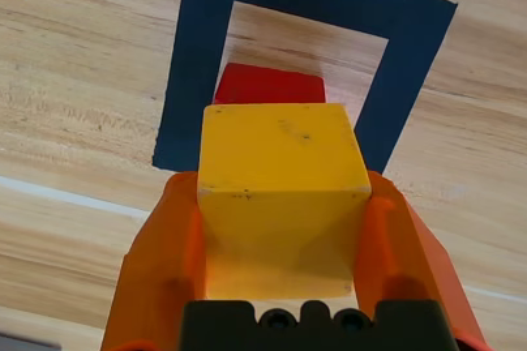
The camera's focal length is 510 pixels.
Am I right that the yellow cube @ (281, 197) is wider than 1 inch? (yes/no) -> yes
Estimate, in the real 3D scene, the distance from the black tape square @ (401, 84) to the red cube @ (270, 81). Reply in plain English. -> Measured point to point, the black tape square @ (401, 84) and the red cube @ (270, 81) are 2.1 inches apart.
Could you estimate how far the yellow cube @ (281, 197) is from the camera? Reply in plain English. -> The yellow cube @ (281, 197) has a depth from the camera of 4.7 inches.
